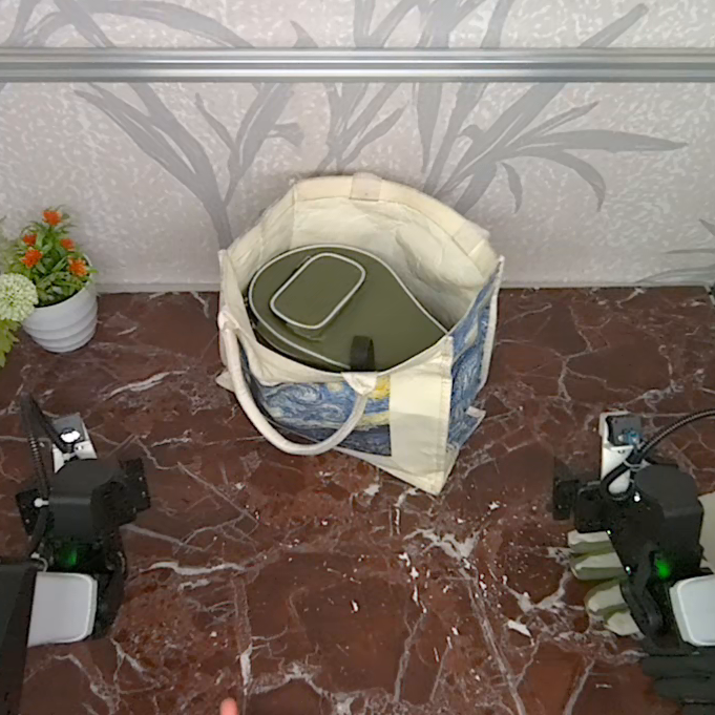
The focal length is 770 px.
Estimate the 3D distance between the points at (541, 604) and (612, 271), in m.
0.60
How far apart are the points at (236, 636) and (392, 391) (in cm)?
33.4
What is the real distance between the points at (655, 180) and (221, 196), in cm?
63.7
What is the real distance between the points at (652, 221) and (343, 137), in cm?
50.0
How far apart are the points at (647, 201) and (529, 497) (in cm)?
49.5
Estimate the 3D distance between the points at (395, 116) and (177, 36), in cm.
30.0
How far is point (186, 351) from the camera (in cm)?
115.1
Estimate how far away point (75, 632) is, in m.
0.65
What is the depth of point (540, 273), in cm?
126.6
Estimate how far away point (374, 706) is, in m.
0.84
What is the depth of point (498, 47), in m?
0.97
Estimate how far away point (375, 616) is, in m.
0.90
